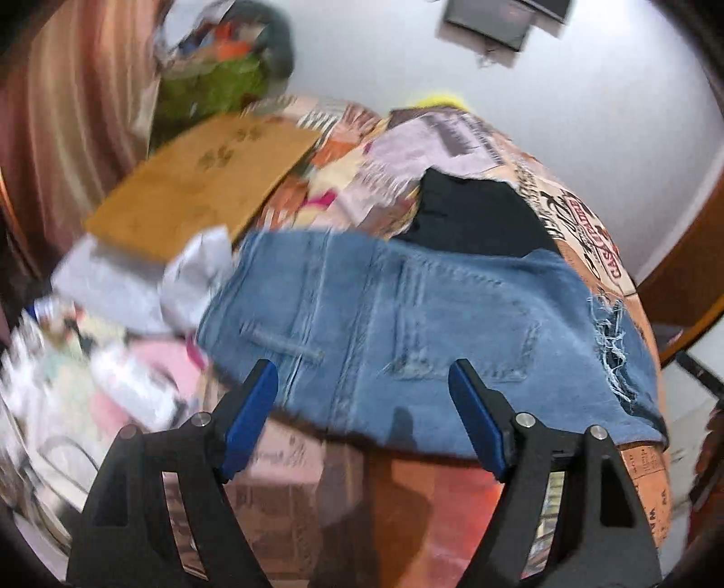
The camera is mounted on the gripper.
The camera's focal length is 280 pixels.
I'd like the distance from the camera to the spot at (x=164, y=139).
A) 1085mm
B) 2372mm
A)
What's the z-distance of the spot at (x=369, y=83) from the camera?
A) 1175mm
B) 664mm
A)
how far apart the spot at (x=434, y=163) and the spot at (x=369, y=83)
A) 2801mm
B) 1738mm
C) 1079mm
C)
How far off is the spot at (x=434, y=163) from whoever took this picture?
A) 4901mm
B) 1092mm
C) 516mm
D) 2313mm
C)
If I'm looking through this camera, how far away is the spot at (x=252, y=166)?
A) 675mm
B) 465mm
B)
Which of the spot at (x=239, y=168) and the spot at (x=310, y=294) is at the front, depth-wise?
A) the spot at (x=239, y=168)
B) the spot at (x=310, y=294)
B)
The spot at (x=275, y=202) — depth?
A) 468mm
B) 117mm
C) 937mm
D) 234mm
A)
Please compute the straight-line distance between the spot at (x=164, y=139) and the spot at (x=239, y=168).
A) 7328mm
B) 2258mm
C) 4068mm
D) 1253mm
D)
